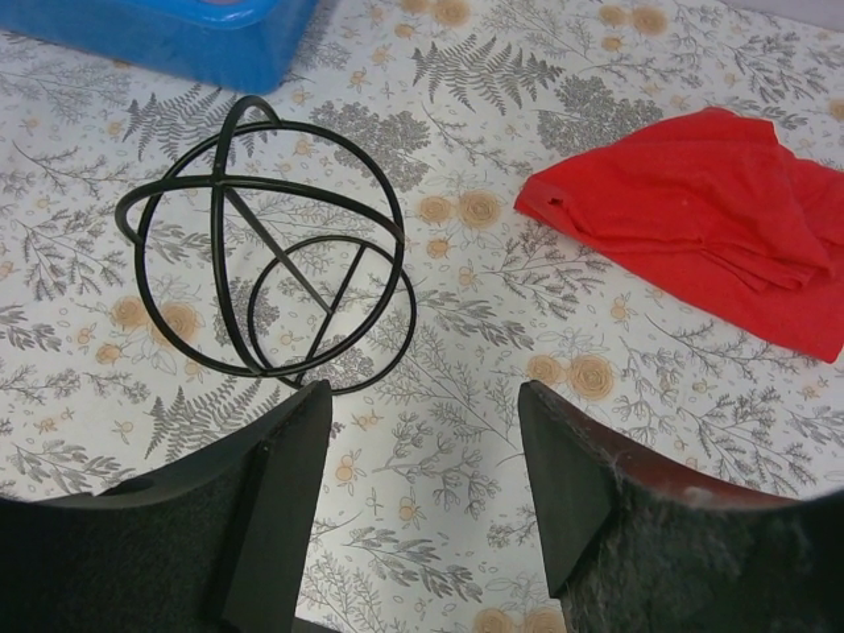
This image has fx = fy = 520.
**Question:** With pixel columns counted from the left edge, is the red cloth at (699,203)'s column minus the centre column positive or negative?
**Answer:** Positive

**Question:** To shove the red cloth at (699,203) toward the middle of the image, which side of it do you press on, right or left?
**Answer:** Right

